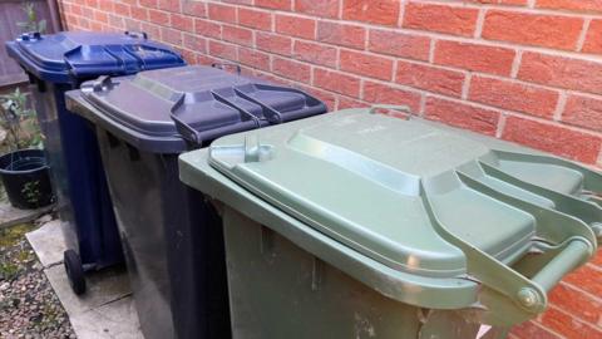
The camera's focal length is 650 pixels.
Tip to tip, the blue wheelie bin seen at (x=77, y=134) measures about 0.9 m.
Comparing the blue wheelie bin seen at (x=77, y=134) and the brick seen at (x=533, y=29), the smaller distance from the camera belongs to the brick.
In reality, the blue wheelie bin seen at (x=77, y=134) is 0.5 m wide.
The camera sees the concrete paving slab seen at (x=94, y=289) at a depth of 2.6 m.
